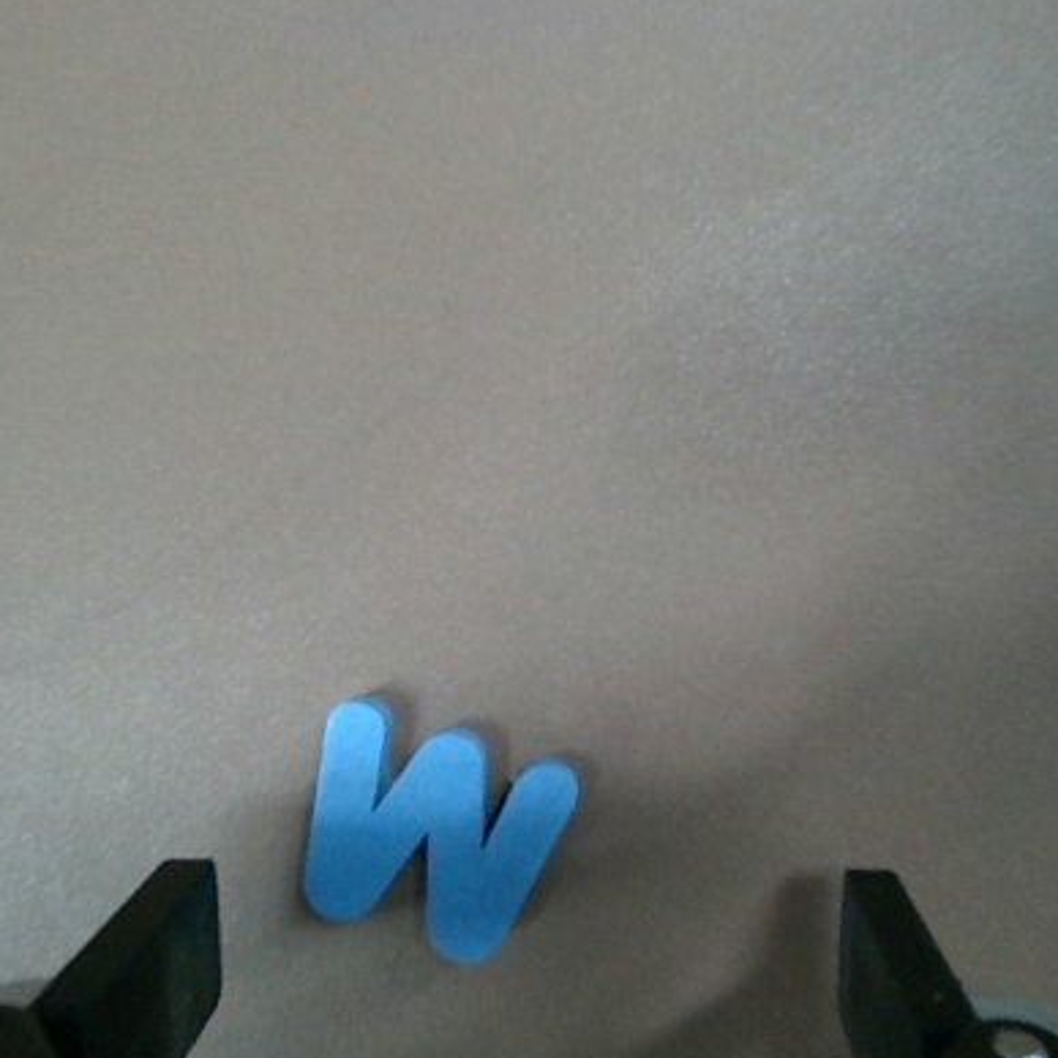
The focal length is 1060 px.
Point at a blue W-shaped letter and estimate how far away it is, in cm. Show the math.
Location: (374, 822)
Edges: (316, 799), (542, 872)
Size in pixels = √((542 − 316)² + (872 − 799)²) = 237 px
Actual size ≈ 3.5 cm
Depth = focal length × actual size / size in pixels = 1060 × 3.5 / 237 = 15.7 cm
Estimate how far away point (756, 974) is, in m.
0.16
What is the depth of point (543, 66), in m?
0.17
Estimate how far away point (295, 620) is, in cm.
16.3
